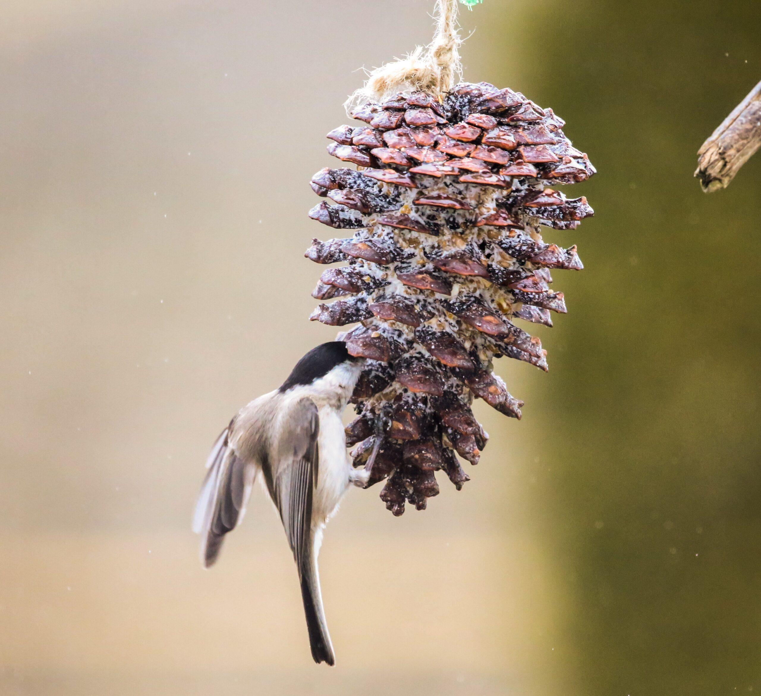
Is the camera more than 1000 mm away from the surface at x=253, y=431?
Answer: No
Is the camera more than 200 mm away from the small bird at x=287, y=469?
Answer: Yes
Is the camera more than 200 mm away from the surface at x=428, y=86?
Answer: Yes
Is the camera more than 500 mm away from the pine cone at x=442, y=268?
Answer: No
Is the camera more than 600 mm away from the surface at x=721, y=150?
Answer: No
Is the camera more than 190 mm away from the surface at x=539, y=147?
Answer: Yes
